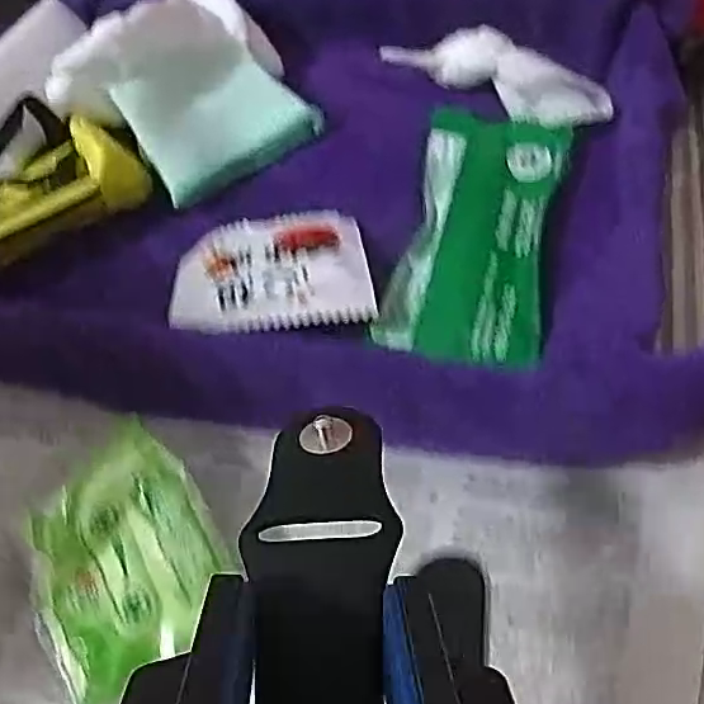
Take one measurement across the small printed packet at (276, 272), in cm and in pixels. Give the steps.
Real span ≈ 6.4 cm
Edge pixels: (176, 279), (367, 266)
Span in the image = sqrt((367 - 176)^2 + (279 - 266)^2) = 191 px
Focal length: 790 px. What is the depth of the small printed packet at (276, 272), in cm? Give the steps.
Distance from the camera = focal length * real span / span in the image = 790 * 6.4 / 191 = 26.5 cm
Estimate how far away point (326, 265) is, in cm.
25.1
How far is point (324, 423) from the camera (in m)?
0.145
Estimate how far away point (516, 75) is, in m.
0.283
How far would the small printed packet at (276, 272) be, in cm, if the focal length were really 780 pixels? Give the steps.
Distance from the camera = focal length * real span / span in the image = 780 * 6.4 / 191 = 26.1 cm
